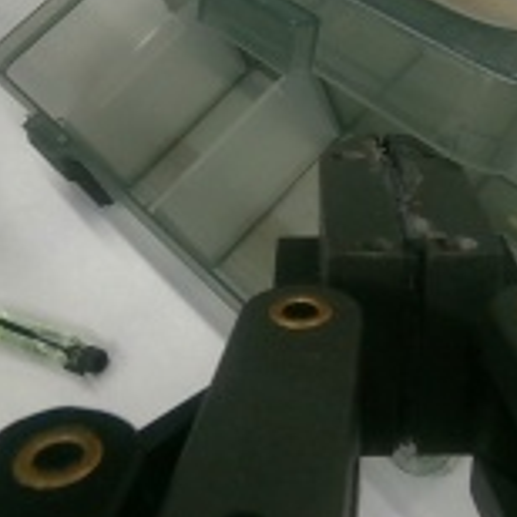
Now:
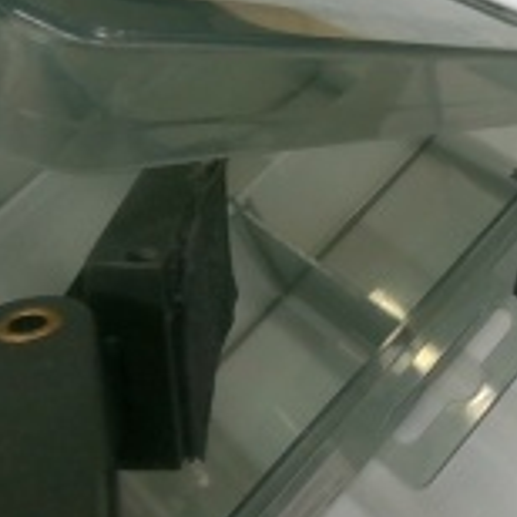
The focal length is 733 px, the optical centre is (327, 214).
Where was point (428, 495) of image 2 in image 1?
out of view
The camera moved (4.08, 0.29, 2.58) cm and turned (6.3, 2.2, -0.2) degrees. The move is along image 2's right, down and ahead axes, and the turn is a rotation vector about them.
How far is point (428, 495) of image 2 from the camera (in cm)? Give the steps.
Match in image 1: out of view, so can't triangulate
Estimated depth: about 15.8 cm
